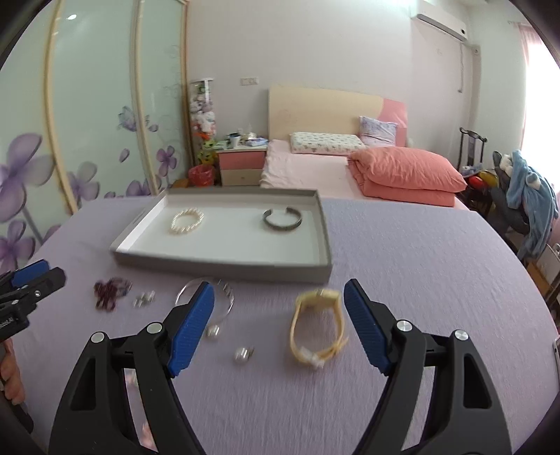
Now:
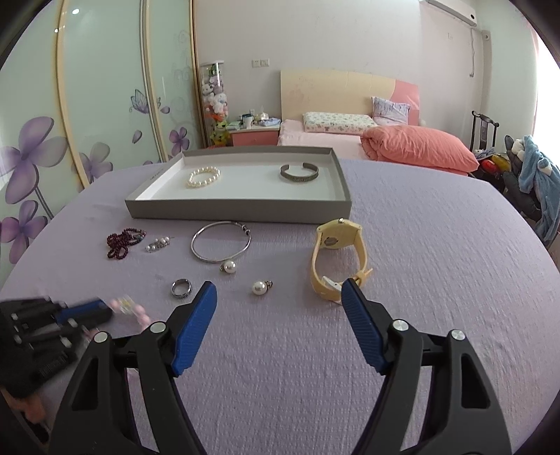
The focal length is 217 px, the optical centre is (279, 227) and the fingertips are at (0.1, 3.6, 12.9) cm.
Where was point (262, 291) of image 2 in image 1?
[244, 359]
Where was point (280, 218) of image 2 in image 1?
[262, 280]
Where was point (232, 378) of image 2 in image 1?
[221, 433]
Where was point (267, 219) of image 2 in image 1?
[248, 280]
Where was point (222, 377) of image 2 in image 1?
[212, 432]
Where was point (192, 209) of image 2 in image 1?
[175, 267]
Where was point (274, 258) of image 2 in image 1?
[256, 322]
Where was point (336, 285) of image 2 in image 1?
[312, 357]
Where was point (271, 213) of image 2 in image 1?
[252, 276]
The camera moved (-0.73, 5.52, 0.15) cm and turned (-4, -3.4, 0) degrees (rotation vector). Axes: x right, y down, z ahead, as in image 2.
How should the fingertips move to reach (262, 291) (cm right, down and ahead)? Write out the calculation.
Match in image 1: (244, 359)
Lens distortion: too large to triangulate
Depth by eye ≈ 18.4 cm
Right of the camera ≈ -1.5 cm
Down from the camera ≈ 5.6 cm
Offset = (right, down, depth) − fingertips = (-1.5, 5.6, 18.4) − (0.1, 3.6, 12.9) = (-1.6, 2.0, 5.5) cm
Between the fingers? no
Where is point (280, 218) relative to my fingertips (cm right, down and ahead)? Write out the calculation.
Match in image 1: (262, 280)
Lens distortion: small
With the camera's turn undone = (262, 280) rotated by (4, 3.4, 0) degrees = (275, 264)
Shift in y = 264 − 218 = 46 px
Pixels from centre = 264 − 227 = 37 px
Depth = (focal length × move down − pixels from centre × move ahead) / shift = (217 × 5.52 − 37 × 0.15) / 46 = (1197.84 − 5.55) / 46 = 1192.29 / 46 = 25.9 cm
Right of the camera = (x − centre x) × depth / focal length = (280 − 279) × 25.9 / 217 = 0.1 cm
Down from the camera = (y − centre y) × depth / focal length = (218 − 227) × 25.9 / 217 = -1.1 cm
Offset = (right, down, depth) − fingertips = (0.1, -1.1, 25.9) − (0.1, 3.6, 12.9) = (0.0, -4.7, 13.0) cm
Between the fingers? no
